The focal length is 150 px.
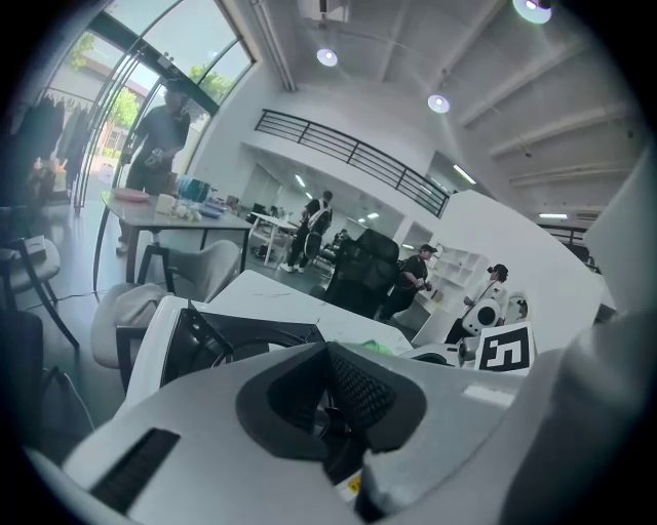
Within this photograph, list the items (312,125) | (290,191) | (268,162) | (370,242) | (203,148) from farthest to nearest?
(290,191) → (268,162) → (312,125) → (203,148) → (370,242)

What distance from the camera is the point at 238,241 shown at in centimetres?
292.4

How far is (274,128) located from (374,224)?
424.9 centimetres

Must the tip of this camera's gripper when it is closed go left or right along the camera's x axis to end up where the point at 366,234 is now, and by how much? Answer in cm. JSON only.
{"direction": "right", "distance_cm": 28.8}

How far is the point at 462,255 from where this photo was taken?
240.0cm

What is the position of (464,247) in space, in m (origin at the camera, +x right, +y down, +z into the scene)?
(2.705, -0.339, 2.465)

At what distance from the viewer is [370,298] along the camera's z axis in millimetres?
1146

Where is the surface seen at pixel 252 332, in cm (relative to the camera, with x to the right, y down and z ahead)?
(-9.9, 9.0, 18.4)

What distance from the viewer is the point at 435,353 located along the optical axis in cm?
17.6

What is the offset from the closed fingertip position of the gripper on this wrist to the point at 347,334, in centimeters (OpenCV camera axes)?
(5.5, 16.5, 34.6)

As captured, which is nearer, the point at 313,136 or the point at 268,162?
the point at 313,136

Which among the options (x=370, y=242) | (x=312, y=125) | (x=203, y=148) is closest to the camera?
(x=370, y=242)

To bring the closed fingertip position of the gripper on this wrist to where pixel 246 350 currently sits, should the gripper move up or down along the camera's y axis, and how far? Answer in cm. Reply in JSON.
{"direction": "down", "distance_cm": 4.7}

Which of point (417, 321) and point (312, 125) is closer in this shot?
point (417, 321)

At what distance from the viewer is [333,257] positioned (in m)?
3.825

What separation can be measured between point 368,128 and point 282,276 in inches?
175.39

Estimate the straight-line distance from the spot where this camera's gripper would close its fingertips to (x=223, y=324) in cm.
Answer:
15.3

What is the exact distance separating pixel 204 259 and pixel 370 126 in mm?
5032

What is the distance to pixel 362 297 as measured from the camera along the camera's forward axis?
3.756 feet

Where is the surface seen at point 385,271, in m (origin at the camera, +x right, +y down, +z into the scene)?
(0.440, 0.049, 1.129)

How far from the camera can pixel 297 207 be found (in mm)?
5423

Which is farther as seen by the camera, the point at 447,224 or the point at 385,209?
the point at 385,209

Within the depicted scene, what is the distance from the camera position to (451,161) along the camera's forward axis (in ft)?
11.497

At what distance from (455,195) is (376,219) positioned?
248.4 centimetres

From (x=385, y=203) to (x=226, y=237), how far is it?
3849mm

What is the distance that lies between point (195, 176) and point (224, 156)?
39.65 inches

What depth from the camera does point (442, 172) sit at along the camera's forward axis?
364.8cm
